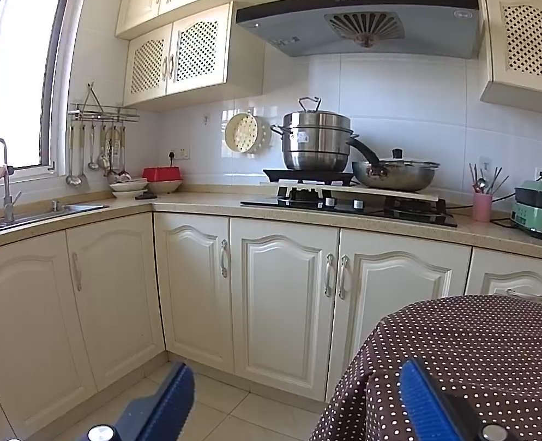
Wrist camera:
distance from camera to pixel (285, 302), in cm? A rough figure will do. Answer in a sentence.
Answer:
From where the picture was taken, pixel (285, 302) is about 116 centimeters away.
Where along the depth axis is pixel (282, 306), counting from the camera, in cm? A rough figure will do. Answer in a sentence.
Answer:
Measured from the camera, pixel (282, 306) is 117 centimeters away.
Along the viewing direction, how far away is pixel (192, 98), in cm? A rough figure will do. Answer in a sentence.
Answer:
The image puts pixel (192, 98) at a depth of 176 centimeters.
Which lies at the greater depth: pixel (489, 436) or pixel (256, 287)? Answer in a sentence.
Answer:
Seen from the camera, of pixel (489, 436) and pixel (256, 287) the further one is pixel (256, 287).
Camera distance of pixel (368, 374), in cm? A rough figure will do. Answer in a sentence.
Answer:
Looking through the camera, pixel (368, 374) is about 35 centimeters away.
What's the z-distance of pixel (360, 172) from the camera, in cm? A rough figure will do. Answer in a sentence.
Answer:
In this image, the depth of pixel (360, 172) is roughly 117 centimeters.
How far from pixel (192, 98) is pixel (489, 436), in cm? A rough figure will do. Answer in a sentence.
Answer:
The vector from pixel (489, 436) to pixel (192, 98) has a length of 193 centimeters.
